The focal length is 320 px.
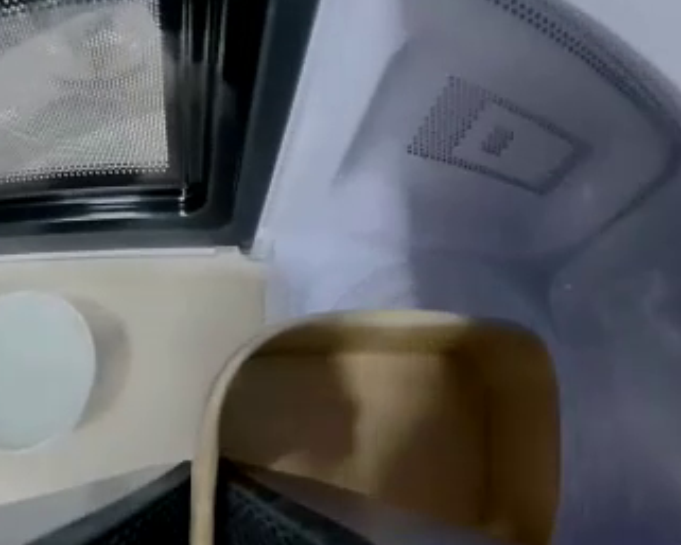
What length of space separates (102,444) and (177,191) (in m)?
0.193

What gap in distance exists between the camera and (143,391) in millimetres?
188

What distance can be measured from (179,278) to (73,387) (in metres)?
0.120

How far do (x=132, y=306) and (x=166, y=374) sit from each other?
6.3cm

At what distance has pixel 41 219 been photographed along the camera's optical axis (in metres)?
0.166

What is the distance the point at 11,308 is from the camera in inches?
6.04

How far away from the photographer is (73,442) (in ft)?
0.490

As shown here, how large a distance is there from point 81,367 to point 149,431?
70mm

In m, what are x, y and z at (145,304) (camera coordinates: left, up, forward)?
(0.149, -0.023, 0.217)

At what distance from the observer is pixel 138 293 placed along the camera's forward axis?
218mm

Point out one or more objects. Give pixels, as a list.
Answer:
- tan food container (399, 410)

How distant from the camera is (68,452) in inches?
5.69

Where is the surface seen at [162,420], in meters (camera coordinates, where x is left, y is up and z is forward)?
(0.118, -0.105, 0.185)

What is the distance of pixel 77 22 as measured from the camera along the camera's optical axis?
4.12 inches

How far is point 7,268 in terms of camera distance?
6.93 inches
